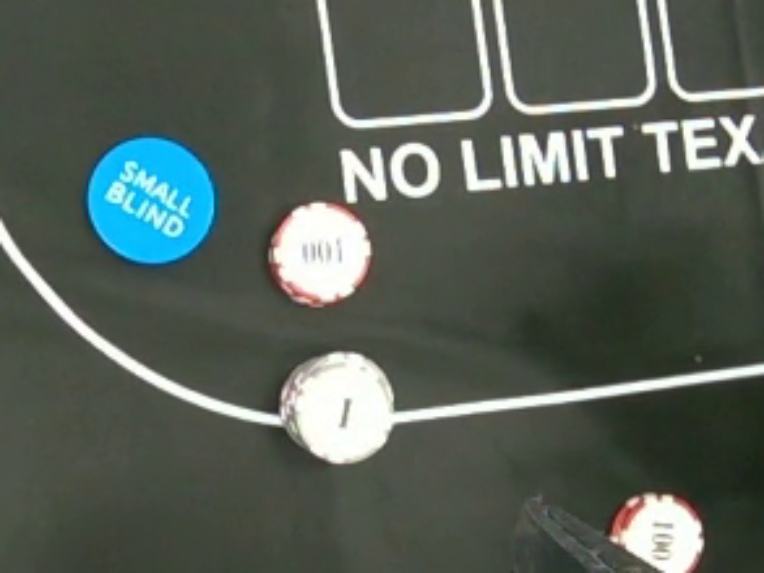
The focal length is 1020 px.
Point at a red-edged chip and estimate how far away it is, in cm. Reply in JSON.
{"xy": [658, 527], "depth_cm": 44.6}
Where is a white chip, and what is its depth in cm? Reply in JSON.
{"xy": [340, 397], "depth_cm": 40.2}
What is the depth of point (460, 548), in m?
0.43
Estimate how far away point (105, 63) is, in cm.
40.7
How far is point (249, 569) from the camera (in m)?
0.42
